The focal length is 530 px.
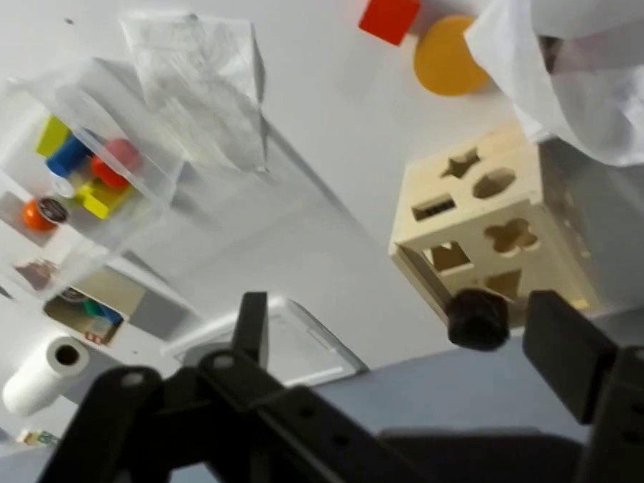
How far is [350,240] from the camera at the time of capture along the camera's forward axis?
689 mm

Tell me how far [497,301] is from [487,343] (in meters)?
0.040

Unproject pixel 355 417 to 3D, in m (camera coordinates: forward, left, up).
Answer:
(0.796, -0.050, -0.266)

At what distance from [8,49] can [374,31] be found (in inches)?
17.16

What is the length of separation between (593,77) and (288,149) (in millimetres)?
321

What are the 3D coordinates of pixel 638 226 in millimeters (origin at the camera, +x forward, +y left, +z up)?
(584, -341, 16)

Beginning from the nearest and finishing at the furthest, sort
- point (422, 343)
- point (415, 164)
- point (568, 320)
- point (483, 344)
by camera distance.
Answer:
point (568, 320), point (483, 344), point (415, 164), point (422, 343)

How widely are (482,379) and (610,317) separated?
0.175 m

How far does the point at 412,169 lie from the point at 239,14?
0.781 ft

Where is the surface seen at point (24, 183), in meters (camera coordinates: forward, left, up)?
(0.721, 0.415, 0.081)

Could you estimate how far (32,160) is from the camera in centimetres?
69.9

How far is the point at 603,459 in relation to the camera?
79 millimetres

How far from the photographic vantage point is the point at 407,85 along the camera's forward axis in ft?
1.731

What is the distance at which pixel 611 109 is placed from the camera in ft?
1.269

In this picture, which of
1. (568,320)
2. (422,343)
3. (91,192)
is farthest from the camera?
(422,343)

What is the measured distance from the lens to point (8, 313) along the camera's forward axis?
95.3 centimetres

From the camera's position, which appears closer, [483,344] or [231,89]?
[483,344]

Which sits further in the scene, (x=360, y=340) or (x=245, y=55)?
(x=360, y=340)

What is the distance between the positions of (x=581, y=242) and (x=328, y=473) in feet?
1.661

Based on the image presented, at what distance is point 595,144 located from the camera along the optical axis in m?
0.385

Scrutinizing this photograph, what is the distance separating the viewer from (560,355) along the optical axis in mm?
143

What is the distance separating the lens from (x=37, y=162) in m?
0.698

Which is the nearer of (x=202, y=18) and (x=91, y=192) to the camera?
(x=202, y=18)
